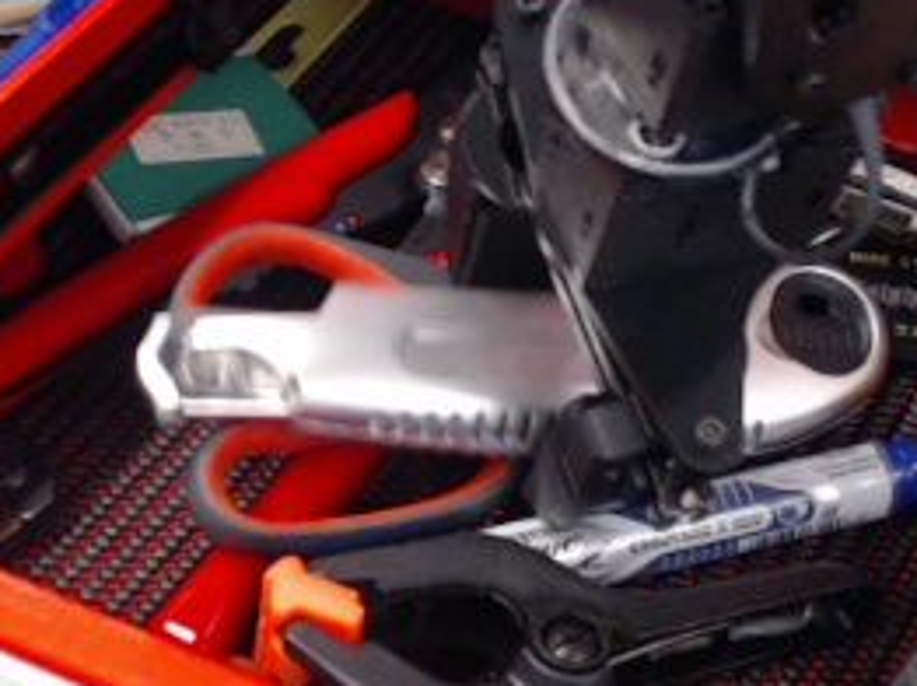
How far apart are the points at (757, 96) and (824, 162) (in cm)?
4.7
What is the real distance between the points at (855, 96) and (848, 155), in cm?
2.9
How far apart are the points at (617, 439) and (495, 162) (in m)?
0.061
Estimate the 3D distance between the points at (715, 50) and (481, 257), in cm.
13.0
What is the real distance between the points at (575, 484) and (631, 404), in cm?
1.8
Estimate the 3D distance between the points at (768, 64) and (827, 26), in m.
0.012
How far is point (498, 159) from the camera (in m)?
0.392
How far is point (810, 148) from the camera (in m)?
0.339
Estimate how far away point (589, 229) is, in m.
0.349
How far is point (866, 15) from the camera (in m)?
0.296
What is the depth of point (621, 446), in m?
0.366
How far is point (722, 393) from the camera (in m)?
0.358
